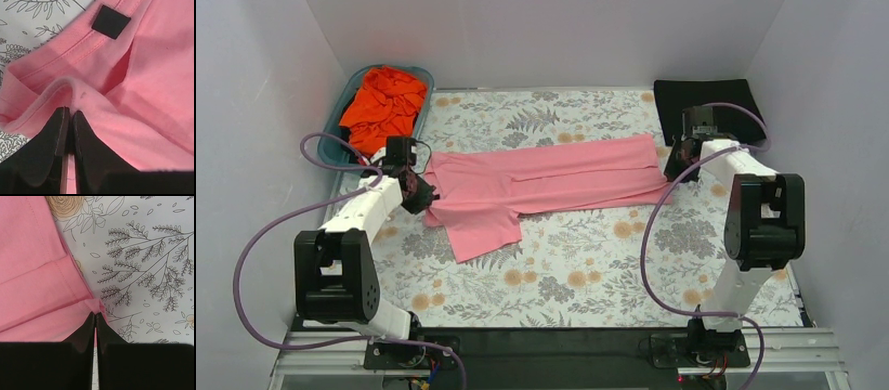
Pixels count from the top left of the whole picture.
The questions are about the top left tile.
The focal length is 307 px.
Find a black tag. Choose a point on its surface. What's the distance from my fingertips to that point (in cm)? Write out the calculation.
Where the fingertips would meet: at (69, 116), depth ≈ 14.9 cm
Black tag: at (109, 20), depth ≈ 18.4 cm
Ahead = object depth - fingertip depth = 18.4 - 14.9 = 3.5 cm
Right of the fingertips ≈ 2.4 cm
Down from the fingertips ≈ -5.3 cm
Straight-line distance = sqrt(ahead^2 + right^2 + down^2) = sqrt(3.5^2 + 2.4^2 + (-5.3)^2) = 6.8 cm
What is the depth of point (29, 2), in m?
0.174
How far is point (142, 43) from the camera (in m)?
0.198
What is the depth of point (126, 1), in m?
0.184
